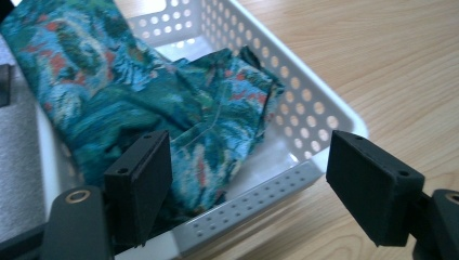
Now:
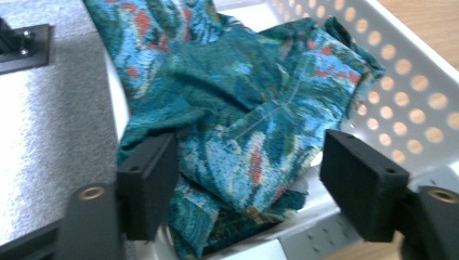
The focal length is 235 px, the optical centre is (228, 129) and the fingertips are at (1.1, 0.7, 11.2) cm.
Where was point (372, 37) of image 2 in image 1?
[273, 61]
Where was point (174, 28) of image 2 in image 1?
[94, 68]
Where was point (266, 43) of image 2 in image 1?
[194, 73]
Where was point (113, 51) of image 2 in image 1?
[35, 93]
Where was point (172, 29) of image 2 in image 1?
[91, 68]
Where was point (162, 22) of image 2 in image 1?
[80, 62]
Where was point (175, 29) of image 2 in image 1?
[95, 68]
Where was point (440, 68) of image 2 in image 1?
[315, 83]
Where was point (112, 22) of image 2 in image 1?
[31, 68]
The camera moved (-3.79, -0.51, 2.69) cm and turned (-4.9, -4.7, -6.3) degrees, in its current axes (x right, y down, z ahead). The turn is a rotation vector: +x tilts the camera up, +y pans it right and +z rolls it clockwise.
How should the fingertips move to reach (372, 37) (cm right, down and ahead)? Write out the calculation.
Match in image 1: (273, 61)
Lens distortion: small
With the camera's turn undone = (273, 61) rotated by (4.9, 4.7, 6.3) degrees = (304, 44)
Parallax in x = 304 - 372 = -68 px
Pixels from centre = 304 - 228 = 76 px
Depth = (focal length * move right - pixels from centre * move ahead) / parallax = (235 * (-3.79) - 76 * 2.69) / (-68) = (-890.65 - 204.44) / (-68) = -1095.09 / (-68) = 16.1 cm
Right of the camera: about 10.0 cm
Down from the camera: about -6.4 cm
Offset = (right, down, depth) - fingertips = (10.0, -6.4, 16.1) - (1.1, 0.7, 11.2) = (8.9, -7.1, 4.9) cm
Would closing now pinch that exact spot? no
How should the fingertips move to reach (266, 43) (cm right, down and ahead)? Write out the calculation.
Match in image 1: (194, 73)
Lens distortion: small
With the camera's turn undone = (194, 73) rotated by (4.9, 4.7, 6.3) degrees = (220, 49)
Parallax in x = 220 - 266 = -46 px
Pixels from centre = 220 - 228 = -8 px
Depth = (focal length * move right - pixels from centre * move ahead) / parallax = (235 * (-3.79) - (-8) * 2.69) / (-46) = (-890.65 - (-21.52)) / (-46) = -869.13 / (-46) = 18.9 cm
Right of the camera = (x - centre x) * depth / focal length = (266 - 228) * 18.9 / 235 = 3.1 cm
Down from the camera = (y - centre y) * depth / focal length = (43 - 129) * 18.9 / 235 = -6.9 cm
Offset = (right, down, depth) - fingertips = (3.1, -6.9, 18.9) - (1.1, 0.7, 11.2) = (2.0, -7.6, 7.7) cm
Would closing now pinch that exact spot? no
